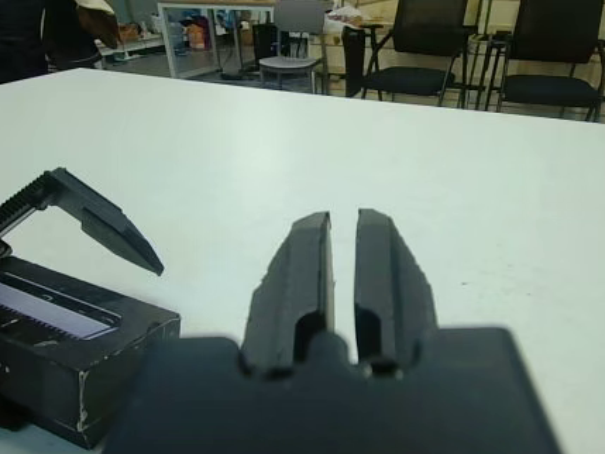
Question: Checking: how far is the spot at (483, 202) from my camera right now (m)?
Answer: 0.349m

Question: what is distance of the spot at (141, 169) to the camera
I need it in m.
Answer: 0.441m

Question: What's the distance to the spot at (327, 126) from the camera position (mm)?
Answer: 543mm

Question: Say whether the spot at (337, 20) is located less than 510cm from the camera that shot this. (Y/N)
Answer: Y

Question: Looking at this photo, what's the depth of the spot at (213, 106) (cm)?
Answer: 64.5cm

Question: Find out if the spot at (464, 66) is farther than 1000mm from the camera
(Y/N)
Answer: Y

